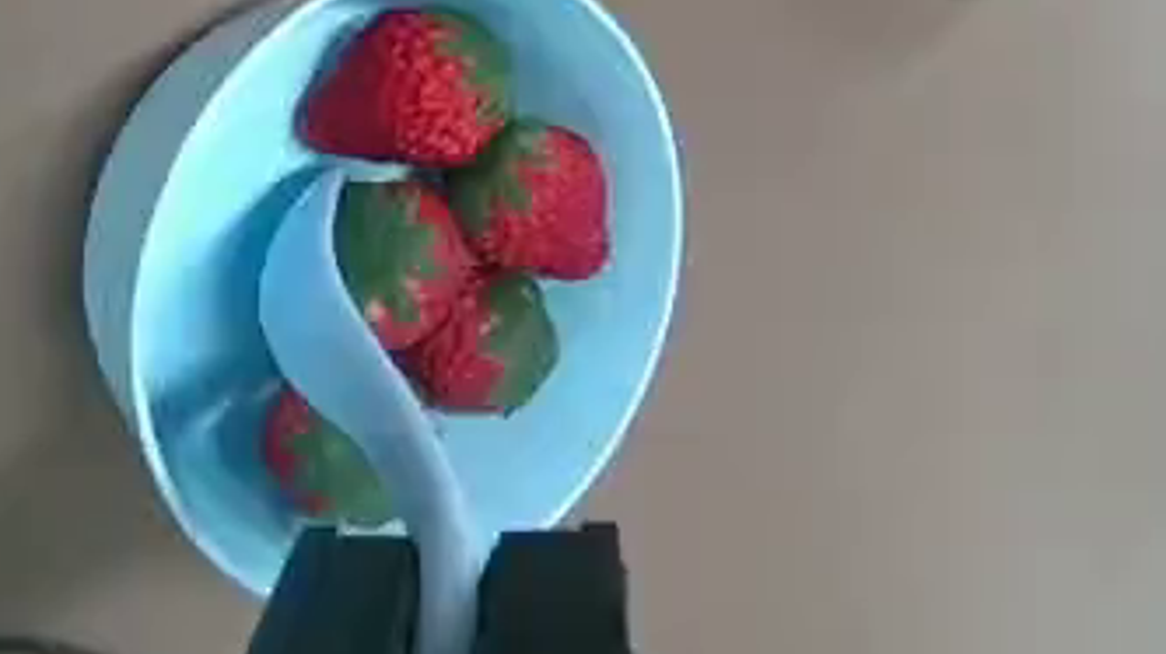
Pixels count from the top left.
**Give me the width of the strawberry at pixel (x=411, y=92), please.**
33 mm wide.

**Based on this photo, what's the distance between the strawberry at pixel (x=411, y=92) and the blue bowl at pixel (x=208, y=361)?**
Close to 65 mm.

